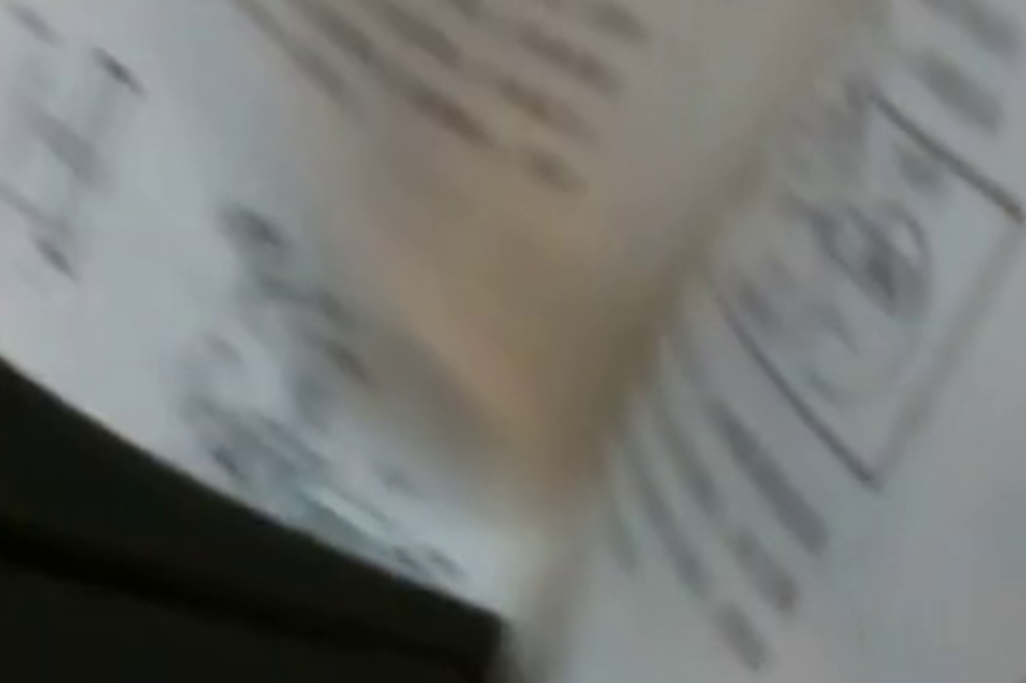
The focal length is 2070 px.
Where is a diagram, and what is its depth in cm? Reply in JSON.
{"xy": [859, 283], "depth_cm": 18.0}
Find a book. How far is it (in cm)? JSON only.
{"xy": [804, 231], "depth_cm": 18.8}
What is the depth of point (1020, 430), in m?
0.168
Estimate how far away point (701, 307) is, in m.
0.201
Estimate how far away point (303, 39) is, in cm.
25.2
